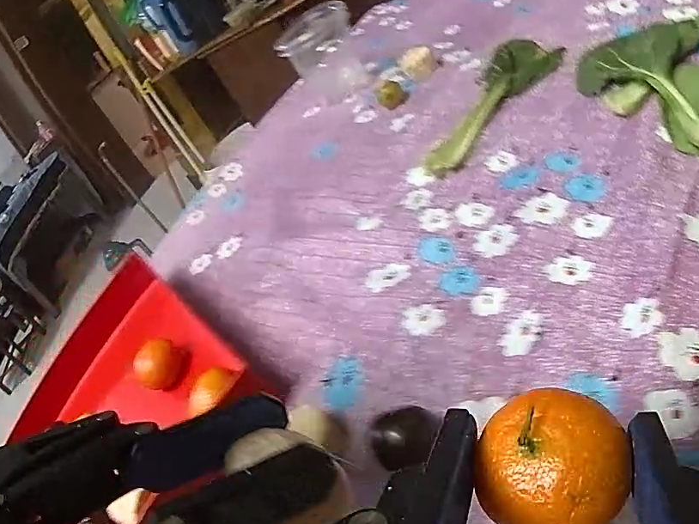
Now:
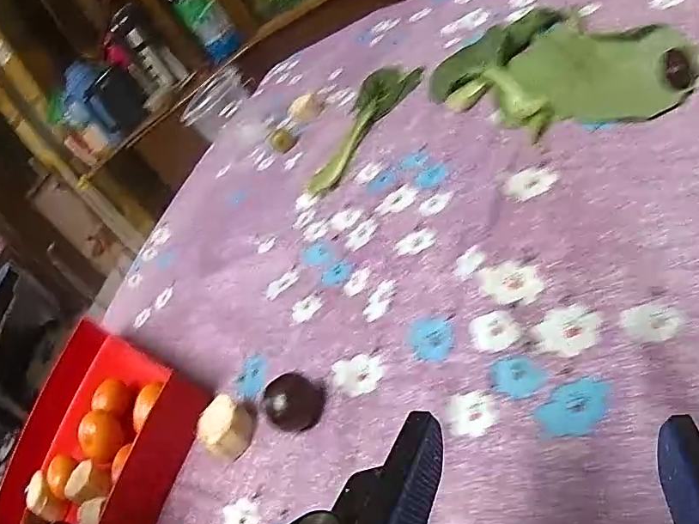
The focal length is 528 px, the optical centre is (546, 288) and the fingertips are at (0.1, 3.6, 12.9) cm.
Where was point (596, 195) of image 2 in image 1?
out of view
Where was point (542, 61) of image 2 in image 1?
out of view
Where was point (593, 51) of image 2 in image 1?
out of view
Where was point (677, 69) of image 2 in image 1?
out of view
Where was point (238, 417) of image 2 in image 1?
[328, 433]
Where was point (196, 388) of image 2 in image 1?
[266, 374]
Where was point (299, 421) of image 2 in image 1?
[409, 459]
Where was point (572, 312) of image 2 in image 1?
out of view
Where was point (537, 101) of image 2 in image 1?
out of view
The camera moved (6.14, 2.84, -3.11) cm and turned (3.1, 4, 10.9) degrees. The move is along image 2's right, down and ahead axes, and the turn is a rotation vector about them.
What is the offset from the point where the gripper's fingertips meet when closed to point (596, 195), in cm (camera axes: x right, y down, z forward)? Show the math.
In image 1: out of view, so can't triangulate
Depth by eye: about 24.2 cm
Right of the camera = (x - centre x) * depth / focal length = (596 - 546) * 24.2 / 528 = 2.3 cm
Down from the camera = (y - centre y) * depth / focal length = (195 - 288) * 24.2 / 528 = -4.3 cm
Offset = (right, down, depth) - fingertips = (2.3, -4.3, 24.2) - (0.1, 3.6, 12.9) = (2.2, -7.9, 11.3) cm
Between the fingers? no
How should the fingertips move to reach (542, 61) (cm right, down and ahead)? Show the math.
In image 1: out of view, so can't triangulate
Depth by eye: about 30.3 cm
Right of the camera: about -0.3 cm
Down from the camera: about -13.9 cm
Offset = (right, down, depth) - fingertips = (-0.3, -13.9, 30.3) - (0.1, 3.6, 12.9) = (-0.4, -17.5, 17.4) cm
Between the fingers? no
